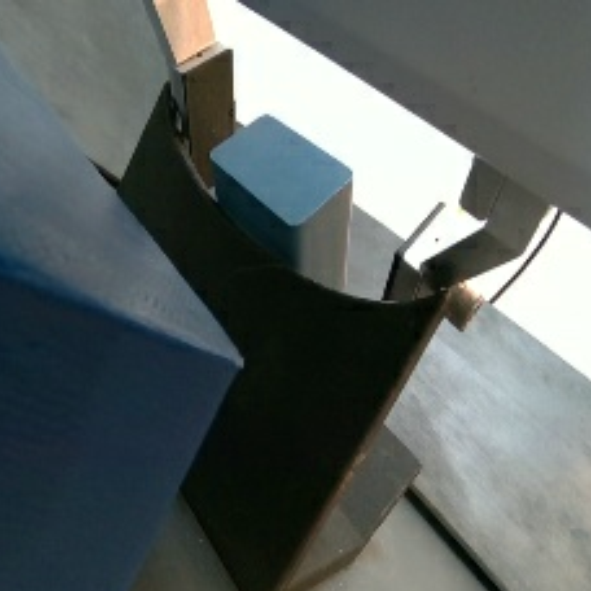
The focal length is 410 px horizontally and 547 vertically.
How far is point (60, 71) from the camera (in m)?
0.375
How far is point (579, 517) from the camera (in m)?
0.285
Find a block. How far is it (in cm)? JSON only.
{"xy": [281, 187], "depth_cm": 11.6}
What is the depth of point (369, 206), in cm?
59.6
